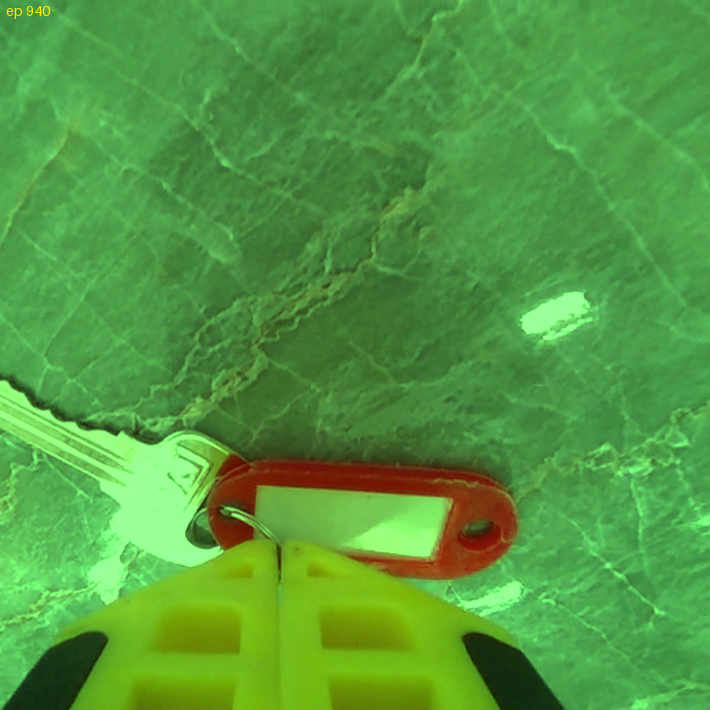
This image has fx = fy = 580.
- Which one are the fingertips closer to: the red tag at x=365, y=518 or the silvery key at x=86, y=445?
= red tag
